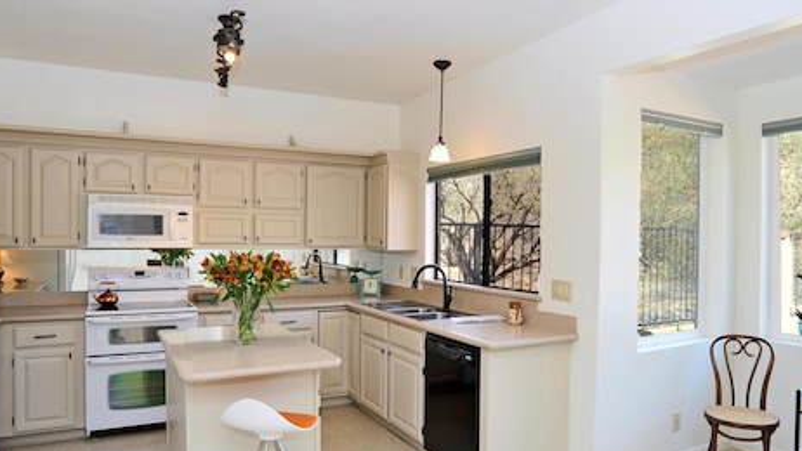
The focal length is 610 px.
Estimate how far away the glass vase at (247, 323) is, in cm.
304.7
